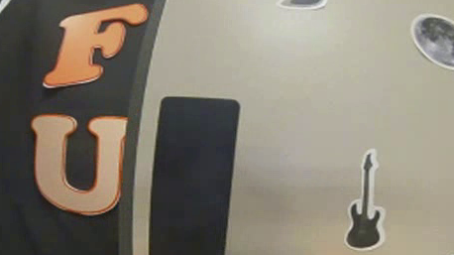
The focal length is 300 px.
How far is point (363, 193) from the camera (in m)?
0.15
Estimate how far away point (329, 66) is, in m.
0.15
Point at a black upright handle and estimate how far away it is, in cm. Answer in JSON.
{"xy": [192, 218], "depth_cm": 12.4}
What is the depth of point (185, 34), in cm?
15.8
